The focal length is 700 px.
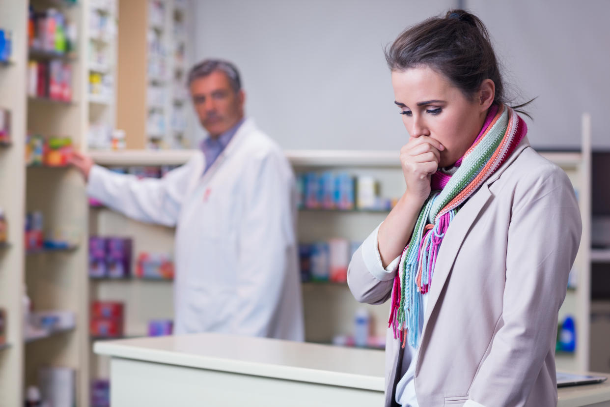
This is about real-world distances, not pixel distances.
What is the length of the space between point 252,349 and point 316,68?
525 centimetres

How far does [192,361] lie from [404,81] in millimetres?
1003

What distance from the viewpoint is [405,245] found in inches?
55.5

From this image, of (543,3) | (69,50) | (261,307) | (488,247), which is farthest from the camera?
(543,3)

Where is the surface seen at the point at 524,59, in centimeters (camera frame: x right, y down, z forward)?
(196, -129, 625)

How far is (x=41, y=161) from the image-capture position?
3688 mm

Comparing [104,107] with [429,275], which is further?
[104,107]

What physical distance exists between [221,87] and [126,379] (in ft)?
5.70

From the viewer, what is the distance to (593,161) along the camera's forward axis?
18.4 feet

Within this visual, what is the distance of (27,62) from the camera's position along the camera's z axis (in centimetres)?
342

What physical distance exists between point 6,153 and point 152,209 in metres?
0.78

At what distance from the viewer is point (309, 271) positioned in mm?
3826

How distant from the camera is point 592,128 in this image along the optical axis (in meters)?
6.05

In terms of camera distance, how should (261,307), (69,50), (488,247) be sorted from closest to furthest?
(488,247) < (261,307) < (69,50)

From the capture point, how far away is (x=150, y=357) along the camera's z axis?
1.98 metres

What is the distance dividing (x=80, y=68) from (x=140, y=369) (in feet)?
7.64

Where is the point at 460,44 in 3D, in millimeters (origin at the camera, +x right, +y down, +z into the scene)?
(290, -296, 1308)

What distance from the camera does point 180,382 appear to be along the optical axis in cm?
195

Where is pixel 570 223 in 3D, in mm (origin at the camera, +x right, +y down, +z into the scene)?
(455, 34, 1197)

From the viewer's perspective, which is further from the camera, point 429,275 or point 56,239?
point 56,239

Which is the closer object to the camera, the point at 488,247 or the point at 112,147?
the point at 488,247

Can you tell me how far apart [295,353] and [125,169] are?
2430 mm

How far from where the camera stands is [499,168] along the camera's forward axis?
1298 mm
